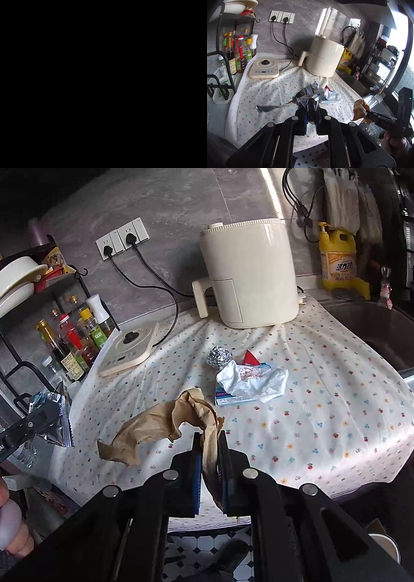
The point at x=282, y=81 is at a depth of 40 cm.
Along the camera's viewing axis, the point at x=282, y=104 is 28 cm out.
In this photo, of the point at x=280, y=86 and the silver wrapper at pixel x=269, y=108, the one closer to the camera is the silver wrapper at pixel x=269, y=108.
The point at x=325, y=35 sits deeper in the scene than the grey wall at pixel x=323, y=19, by 10 cm.
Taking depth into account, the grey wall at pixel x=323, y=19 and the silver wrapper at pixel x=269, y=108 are 71 cm apart.
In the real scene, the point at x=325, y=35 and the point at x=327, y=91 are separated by 51 cm, point to point.
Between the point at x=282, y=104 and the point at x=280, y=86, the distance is 11 cm.
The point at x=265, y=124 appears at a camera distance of 20 cm.
